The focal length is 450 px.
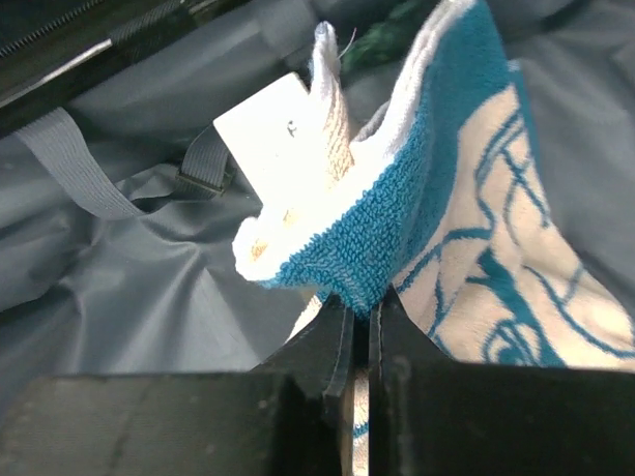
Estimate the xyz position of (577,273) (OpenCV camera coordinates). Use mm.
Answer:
(160, 22, 259)

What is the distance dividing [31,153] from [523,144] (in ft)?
0.82

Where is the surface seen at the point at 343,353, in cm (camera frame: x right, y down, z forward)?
(0.5, 2.3, 8.7)

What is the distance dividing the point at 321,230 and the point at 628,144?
0.677 feet

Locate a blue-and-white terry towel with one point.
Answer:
[465,232]

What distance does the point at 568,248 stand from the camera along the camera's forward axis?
0.843 ft

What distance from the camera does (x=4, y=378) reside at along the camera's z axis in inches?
9.89

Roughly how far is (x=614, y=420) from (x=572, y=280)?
0.878 ft

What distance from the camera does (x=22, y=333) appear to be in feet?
0.87

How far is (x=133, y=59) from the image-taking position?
0.18 m

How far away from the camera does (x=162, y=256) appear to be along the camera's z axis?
0.26 metres

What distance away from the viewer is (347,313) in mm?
112

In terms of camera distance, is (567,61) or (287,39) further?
(567,61)

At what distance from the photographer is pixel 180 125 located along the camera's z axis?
9.25 inches

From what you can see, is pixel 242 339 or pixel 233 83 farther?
pixel 242 339

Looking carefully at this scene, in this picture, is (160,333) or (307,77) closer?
(307,77)

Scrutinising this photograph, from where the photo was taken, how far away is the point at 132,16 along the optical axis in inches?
6.73

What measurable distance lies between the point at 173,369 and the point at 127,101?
0.490 ft
